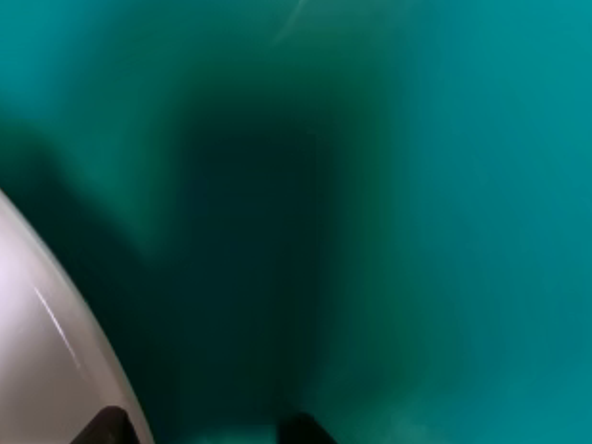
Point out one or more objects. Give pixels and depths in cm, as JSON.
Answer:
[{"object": "tray", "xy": [552, 161], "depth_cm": 9.9}]

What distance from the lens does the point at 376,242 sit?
0.327 ft

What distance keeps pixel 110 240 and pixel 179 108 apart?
24 mm

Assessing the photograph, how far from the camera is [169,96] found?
93mm

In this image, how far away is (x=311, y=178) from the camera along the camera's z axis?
0.097 metres

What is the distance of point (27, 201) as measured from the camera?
0.309 feet

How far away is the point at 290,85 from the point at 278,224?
0.84 inches

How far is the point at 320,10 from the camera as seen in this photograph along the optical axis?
0.304 ft

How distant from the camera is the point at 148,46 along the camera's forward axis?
0.092 meters

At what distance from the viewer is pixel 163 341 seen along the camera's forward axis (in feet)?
0.328

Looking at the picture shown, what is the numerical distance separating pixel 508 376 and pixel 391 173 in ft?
0.126

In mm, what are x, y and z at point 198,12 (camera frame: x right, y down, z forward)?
(-15, -31, 91)

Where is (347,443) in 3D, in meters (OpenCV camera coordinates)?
(0.008, 0.037, 0.106)

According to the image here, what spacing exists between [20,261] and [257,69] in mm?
47

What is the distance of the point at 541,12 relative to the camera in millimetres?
95
